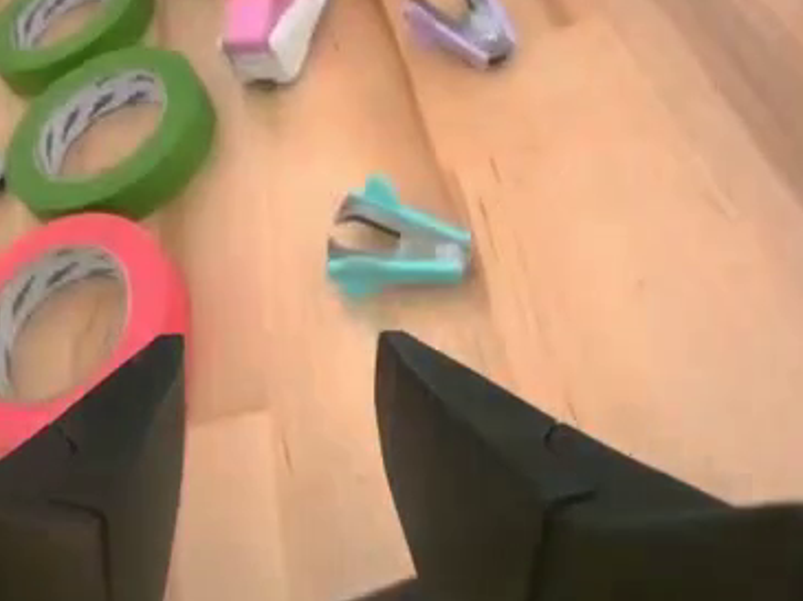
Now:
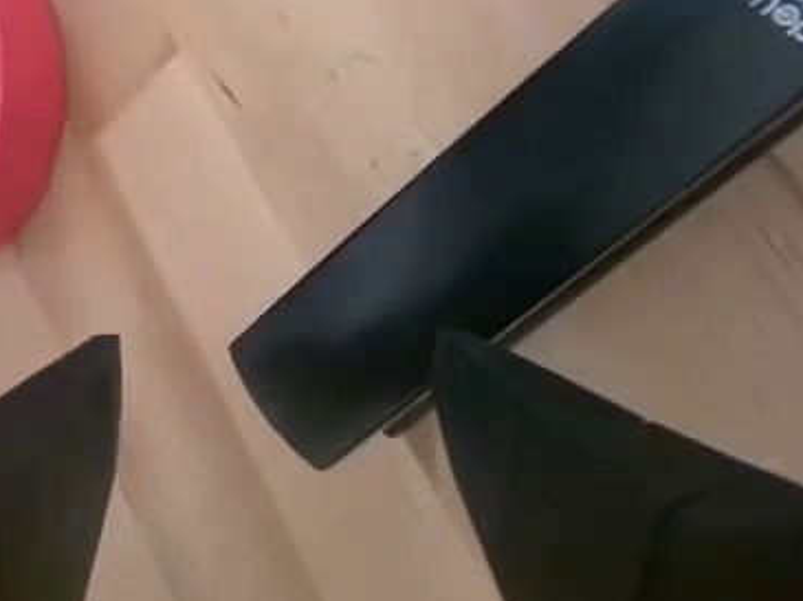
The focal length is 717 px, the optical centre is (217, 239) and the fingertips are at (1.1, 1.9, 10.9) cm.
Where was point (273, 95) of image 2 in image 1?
[317, 478]
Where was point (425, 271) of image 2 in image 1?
out of view
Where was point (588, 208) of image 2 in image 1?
out of view
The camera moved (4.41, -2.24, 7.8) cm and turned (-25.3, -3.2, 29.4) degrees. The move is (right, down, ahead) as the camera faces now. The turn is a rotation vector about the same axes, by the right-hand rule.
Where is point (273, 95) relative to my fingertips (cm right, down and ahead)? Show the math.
In image 1: (317, 478)
Lens distortion: small
With the camera's turn undone = (317, 478) rotated by (25.3, 3.2, -29.4) degrees = (377, 79)
Parallax in x = 377 - 273 = 104 px
Pixels from centre = 377 - 217 = 160 px
Depth = (focal length · move right - pixels from centre · move ahead) / parallax = (717 · 4.41 - 160 · 7.8) / 104 = (3161.97 - 1248) / 104 = 1913.97 / 104 = 18.4 cm
Right of the camera = (x - centre x) · depth / focal length = (273 - 217) · 18.4 / 717 = 1.4 cm
Down from the camera = (y - centre y) · depth / focal length = (95 - 239) · 18.4 / 717 = -3.7 cm
Offset = (right, down, depth) - fingertips = (1.4, -3.7, 18.4) - (1.1, 1.9, 10.9) = (0.3, -5.6, 7.5) cm
Would closing now pinch that exact spot? no
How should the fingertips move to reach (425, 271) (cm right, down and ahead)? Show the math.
In image 1: out of view, so can't triangulate
Depth by eye ≈ 12.0 cm
Right of the camera = (x - centre x) · depth / focal length = (425 - 217) · 12.0 / 717 = 3.5 cm
Down from the camera = (y - centre y) · depth / focal length = (271 - 239) · 12.0 / 717 = 0.5 cm
Offset = (right, down, depth) - fingertips = (3.5, 0.5, 12.0) - (1.1, 1.9, 10.9) = (2.4, -1.4, 1.1) cm
Would closing now pinch that exact spot? maybe
